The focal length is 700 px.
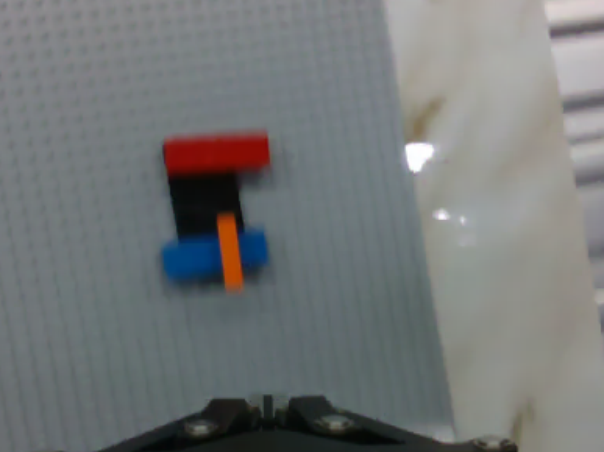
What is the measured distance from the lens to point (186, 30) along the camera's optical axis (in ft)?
1.09

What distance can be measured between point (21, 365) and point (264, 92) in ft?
0.56

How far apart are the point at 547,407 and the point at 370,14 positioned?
0.21 m

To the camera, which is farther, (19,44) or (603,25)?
(603,25)

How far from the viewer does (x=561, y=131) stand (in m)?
0.36

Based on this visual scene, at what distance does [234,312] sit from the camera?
0.33 meters

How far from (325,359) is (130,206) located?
4.63 inches

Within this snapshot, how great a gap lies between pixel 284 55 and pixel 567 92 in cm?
14.7

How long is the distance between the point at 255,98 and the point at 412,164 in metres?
0.08

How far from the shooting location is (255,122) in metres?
0.34

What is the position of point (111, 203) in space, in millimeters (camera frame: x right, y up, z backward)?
(-89, 11, -326)

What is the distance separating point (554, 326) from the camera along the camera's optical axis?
1.178ft

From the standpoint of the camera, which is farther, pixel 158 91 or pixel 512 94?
pixel 512 94

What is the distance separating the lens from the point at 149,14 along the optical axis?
1.084 feet

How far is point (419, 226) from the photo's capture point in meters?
0.35

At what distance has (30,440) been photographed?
31.9cm

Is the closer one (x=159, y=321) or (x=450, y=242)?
(x=159, y=321)

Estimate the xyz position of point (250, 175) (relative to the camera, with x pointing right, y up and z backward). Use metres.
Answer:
(-0.025, 0.024, -0.337)

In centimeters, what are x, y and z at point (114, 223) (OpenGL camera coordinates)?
(-8.7, 0.1, -32.6)

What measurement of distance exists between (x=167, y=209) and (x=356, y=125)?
3.95 inches

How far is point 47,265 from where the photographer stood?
12.66 inches
